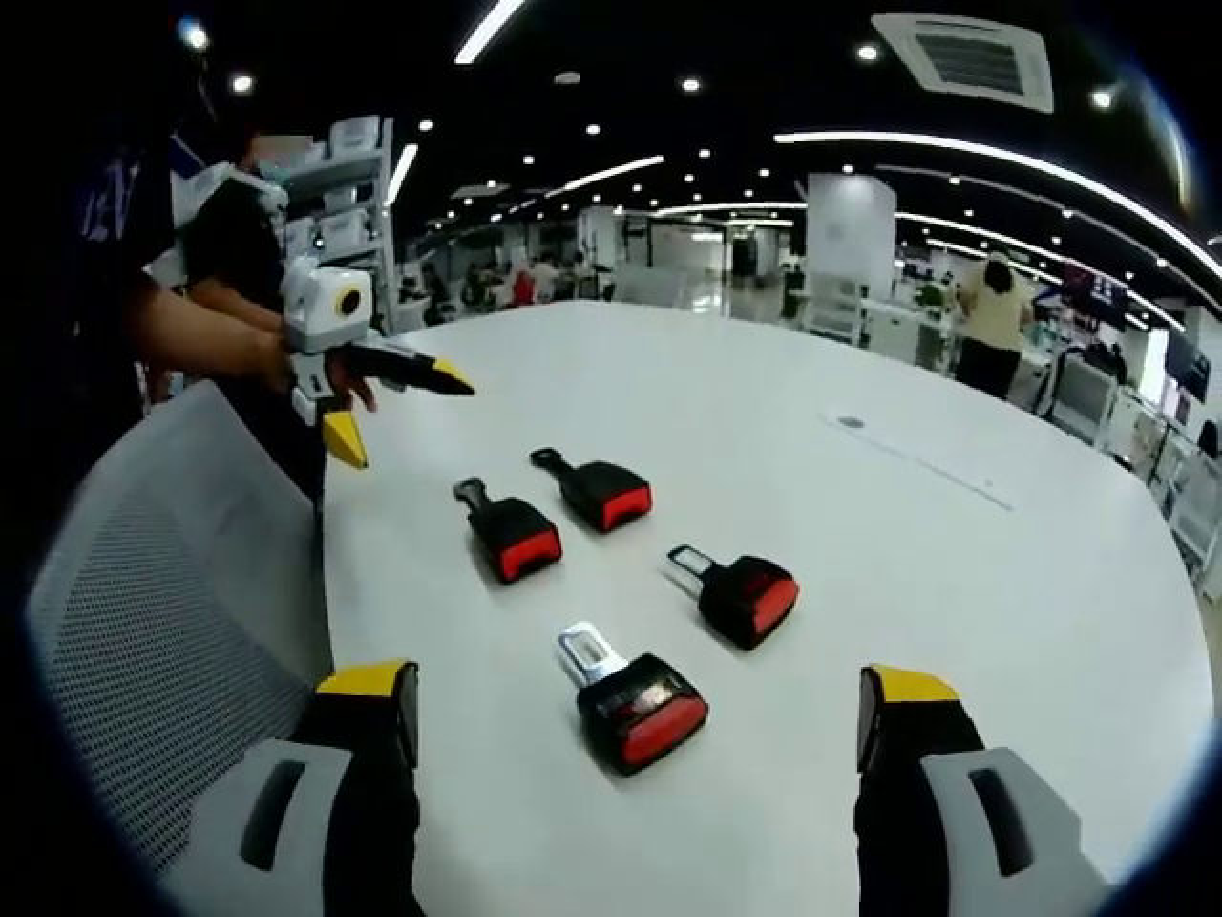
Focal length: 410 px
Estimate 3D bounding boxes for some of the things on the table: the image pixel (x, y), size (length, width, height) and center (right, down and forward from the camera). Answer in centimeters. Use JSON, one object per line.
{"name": "black red seatbelt buckle", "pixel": [634, 713], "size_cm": [9.3, 4.9, 3.2], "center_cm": [-0.3, 11.5, 17.6]}
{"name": "black red seatbelt buckle", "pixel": [745, 600], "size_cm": [7.5, 4.6, 3.0], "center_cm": [7.2, 8.3, 23.1]}

